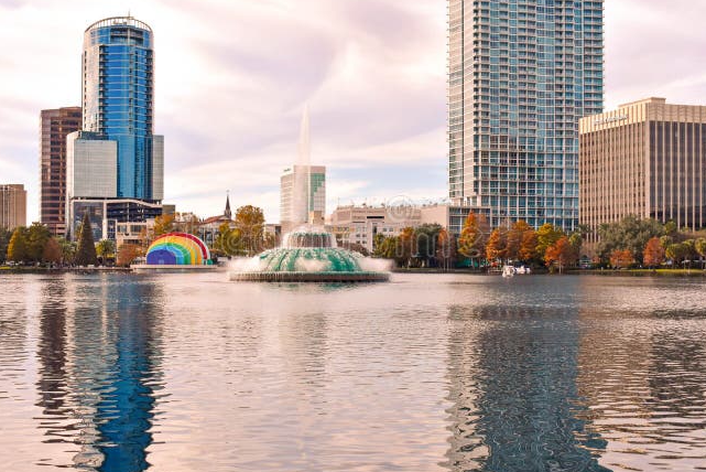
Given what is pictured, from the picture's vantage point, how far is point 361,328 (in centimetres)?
3938

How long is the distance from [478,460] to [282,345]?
57.0 ft

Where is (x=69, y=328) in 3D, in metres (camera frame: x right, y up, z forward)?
(-12.55, -4.08, 39.44)

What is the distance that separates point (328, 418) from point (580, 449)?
5.22 metres

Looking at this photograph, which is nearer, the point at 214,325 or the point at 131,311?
the point at 214,325

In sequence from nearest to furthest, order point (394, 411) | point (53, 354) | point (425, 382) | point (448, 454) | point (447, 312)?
point (448, 454) < point (394, 411) < point (425, 382) < point (53, 354) < point (447, 312)

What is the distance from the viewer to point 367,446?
1618 centimetres

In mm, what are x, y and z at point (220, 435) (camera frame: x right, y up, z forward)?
(-2512, -3776, 16987)

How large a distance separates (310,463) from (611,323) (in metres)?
31.2

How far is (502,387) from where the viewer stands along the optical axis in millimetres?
22861

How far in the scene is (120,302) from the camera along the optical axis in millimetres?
59882

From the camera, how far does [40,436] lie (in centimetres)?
1681

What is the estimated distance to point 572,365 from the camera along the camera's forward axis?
2712 cm

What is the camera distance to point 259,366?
26.3m

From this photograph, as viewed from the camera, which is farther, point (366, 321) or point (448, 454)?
point (366, 321)

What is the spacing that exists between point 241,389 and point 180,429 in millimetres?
4670

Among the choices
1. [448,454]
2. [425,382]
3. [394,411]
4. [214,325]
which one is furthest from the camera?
[214,325]

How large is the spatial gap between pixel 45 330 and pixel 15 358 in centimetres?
1058

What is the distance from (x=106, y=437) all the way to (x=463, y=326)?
25907 millimetres

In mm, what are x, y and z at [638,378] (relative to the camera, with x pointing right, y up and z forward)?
(7765, -3883, 24614)

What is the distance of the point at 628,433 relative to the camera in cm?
1741

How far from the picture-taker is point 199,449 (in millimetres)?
15880
